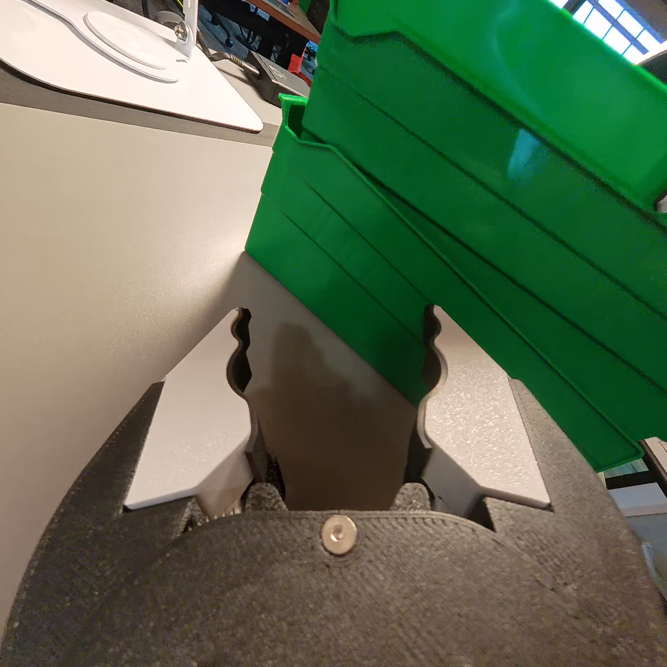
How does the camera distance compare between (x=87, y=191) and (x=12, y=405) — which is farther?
(x=87, y=191)

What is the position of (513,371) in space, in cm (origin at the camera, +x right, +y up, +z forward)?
(10.6, -2.3, 17.0)

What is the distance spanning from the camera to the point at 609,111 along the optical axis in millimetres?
106

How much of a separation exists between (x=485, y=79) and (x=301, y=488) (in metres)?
0.197

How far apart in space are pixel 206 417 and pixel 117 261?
135 mm

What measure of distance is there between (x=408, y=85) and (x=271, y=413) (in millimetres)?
169

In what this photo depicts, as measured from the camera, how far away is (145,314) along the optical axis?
0.154 meters

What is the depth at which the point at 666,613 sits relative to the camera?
259 millimetres

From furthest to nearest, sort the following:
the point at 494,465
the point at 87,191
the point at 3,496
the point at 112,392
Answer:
the point at 87,191
the point at 112,392
the point at 3,496
the point at 494,465

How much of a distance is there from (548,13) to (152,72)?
31.9 cm

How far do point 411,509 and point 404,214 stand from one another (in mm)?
139

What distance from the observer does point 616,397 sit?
0.153 metres

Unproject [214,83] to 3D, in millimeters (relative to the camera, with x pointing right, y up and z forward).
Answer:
(-135, 284, 341)

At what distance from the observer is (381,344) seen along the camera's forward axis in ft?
0.680

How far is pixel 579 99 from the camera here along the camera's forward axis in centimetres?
10.7

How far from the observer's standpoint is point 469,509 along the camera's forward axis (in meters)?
0.062

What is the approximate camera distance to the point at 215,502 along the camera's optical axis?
2.54 inches

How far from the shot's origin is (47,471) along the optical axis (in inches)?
4.10

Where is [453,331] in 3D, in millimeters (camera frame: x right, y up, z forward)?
(46, 0, 110)

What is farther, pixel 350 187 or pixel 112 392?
pixel 350 187

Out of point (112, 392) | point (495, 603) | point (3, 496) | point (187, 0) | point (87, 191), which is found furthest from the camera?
point (187, 0)

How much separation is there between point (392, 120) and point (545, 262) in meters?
0.097

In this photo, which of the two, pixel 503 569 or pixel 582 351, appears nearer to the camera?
pixel 503 569
